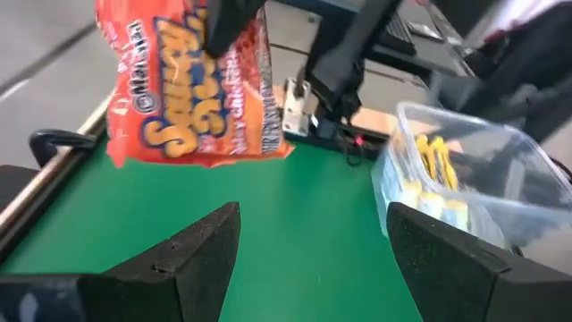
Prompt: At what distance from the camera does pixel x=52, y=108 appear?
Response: 59.8 inches

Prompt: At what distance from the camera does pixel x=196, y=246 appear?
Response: 2.8 inches

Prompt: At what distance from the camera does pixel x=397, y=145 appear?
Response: 17.8 inches

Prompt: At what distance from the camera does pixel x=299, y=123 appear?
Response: 22.3 inches

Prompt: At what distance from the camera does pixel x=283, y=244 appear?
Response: 16.0 inches

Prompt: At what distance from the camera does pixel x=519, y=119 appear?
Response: 21.8 inches

